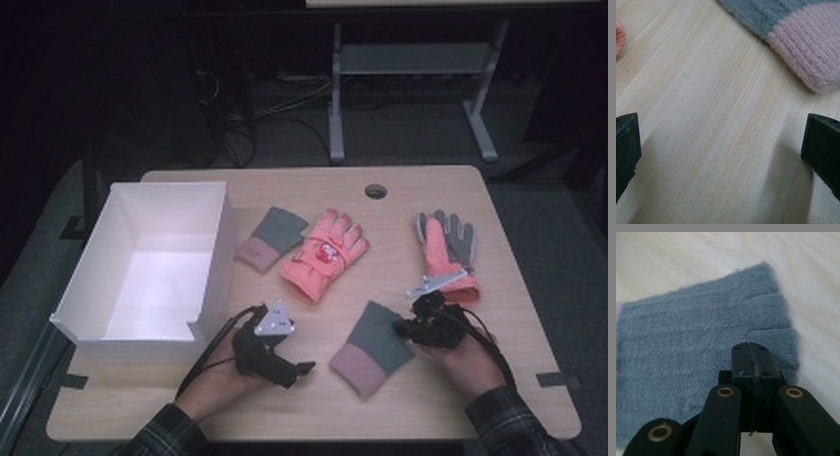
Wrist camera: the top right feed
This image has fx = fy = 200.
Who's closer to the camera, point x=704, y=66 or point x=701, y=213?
Point x=701, y=213, it seems.
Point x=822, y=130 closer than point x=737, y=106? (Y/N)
Y
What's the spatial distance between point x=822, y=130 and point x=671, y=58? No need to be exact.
Around 4 in, point to point.
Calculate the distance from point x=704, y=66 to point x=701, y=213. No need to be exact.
Around 3 in, point to point.
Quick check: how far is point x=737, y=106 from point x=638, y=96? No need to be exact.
2 in or so.
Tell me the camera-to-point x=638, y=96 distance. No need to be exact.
Its depth is about 4 in.
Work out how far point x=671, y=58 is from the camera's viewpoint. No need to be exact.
It's about 5 in away.
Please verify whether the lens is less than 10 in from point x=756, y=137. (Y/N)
Y
